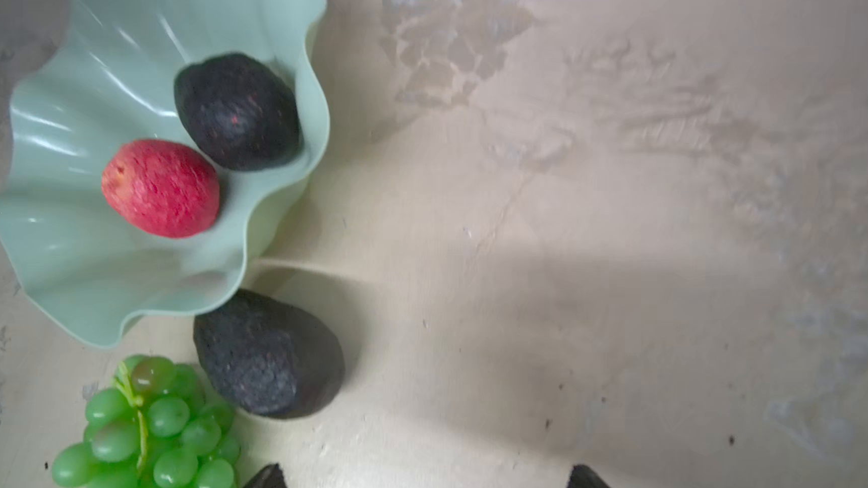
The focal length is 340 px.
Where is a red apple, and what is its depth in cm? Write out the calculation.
Pixel: (160, 183)
Endpoints: (151, 233), (171, 142)
Size in the image = √((171 - 151)² + (233 - 142)²) = 93 px
Real size ≈ 5.3 cm
Depth = focal length · real size / size in the image = 340 · 5.3 / 93 = 19.4 cm
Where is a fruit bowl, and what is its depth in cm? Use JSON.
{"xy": [100, 273], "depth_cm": 20.5}
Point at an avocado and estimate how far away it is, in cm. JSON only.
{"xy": [234, 101], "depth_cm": 18.0}
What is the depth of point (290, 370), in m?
0.15
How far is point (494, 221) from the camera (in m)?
0.19
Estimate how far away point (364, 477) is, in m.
0.18
